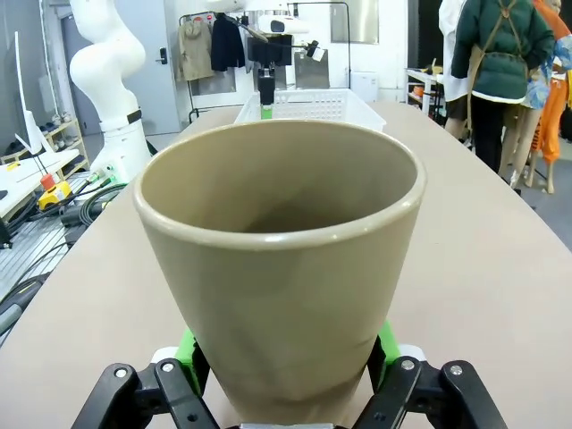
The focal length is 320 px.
The nearer to the camera, of the spot at [353, 180] and the spot at [516, 352], is the spot at [353, 180].
From the lens, the spot at [338, 260] is about 2.5 inches away.
The distance separating the spot at [516, 352] and the spot at [353, 180] is roughly 7.8 inches.
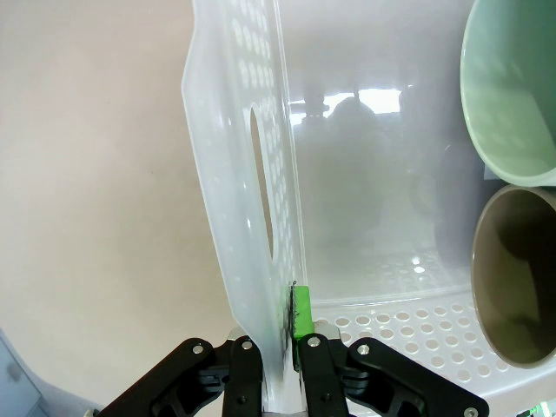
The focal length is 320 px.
The nearer to the camera, of the spot at [73, 115] and the spot at [89, 313], is the spot at [73, 115].
From the lens, the spot at [326, 204] is about 7.3 inches away.
The distance separating the spot at [326, 204] and the spot at [89, 313] is roughly 9.1 inches.
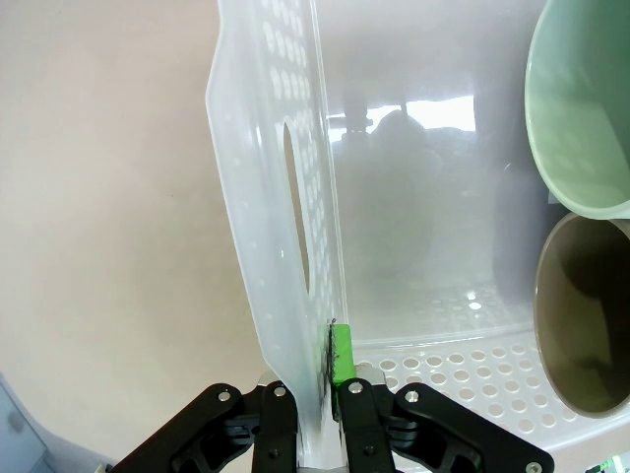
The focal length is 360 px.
The nearer to the camera, of the spot at [96, 119] and the spot at [91, 361], is the spot at [96, 119].
From the lens, the spot at [119, 191] is about 7.2 inches away.
The distance separating the spot at [88, 324] and the spot at [96, 119] is roughly 6.2 inches.
